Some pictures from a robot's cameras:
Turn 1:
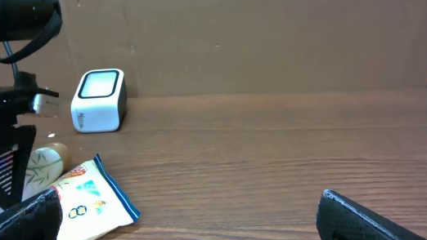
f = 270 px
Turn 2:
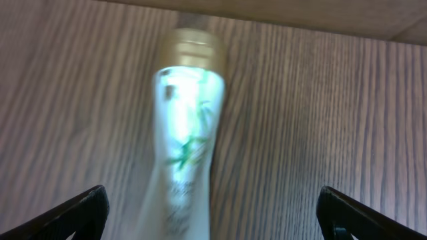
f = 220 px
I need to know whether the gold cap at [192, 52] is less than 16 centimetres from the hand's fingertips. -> yes
